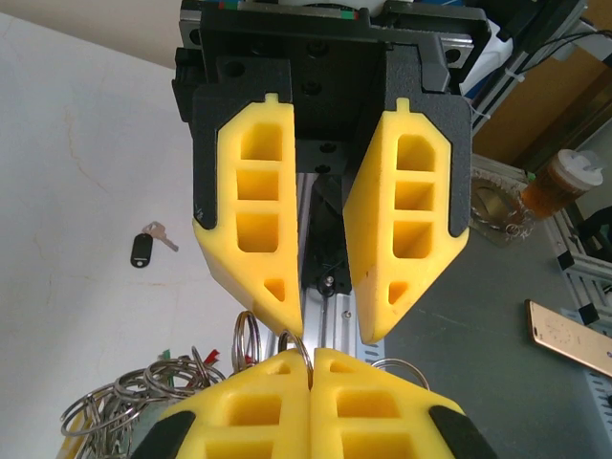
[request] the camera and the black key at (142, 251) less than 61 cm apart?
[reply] yep
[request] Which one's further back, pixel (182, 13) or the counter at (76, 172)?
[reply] the counter at (76, 172)
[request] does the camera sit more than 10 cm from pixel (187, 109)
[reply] yep
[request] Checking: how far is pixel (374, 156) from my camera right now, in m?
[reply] approximately 0.108 m
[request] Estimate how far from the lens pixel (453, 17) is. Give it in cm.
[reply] approximately 11.5 cm
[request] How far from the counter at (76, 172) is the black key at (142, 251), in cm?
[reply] approximately 15.4 cm
